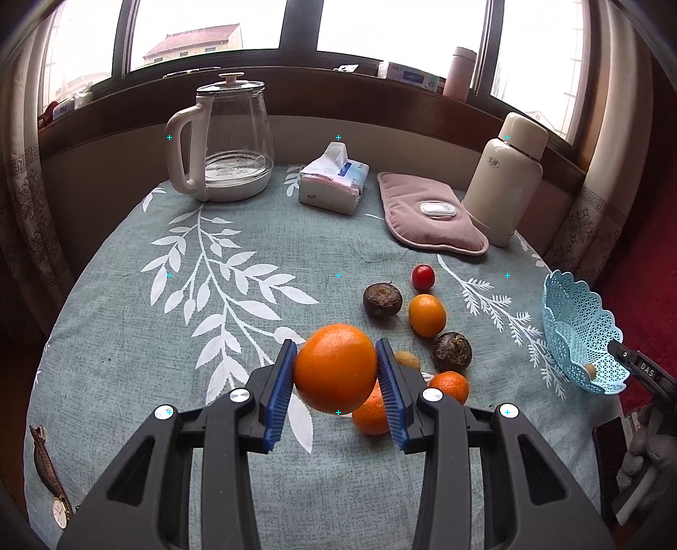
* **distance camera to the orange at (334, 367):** 9.4 cm.
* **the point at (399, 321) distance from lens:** 26.3 cm.
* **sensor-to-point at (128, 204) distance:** 52.3 cm.
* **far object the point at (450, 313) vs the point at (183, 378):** The point at (450, 313).
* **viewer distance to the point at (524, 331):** 27.6 cm.
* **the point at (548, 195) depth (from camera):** 65.2 cm.
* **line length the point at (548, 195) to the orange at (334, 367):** 98.9 cm.
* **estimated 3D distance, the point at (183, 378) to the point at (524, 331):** 38.9 cm.
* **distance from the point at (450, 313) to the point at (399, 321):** 6.9 cm.
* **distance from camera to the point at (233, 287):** 25.8 cm.
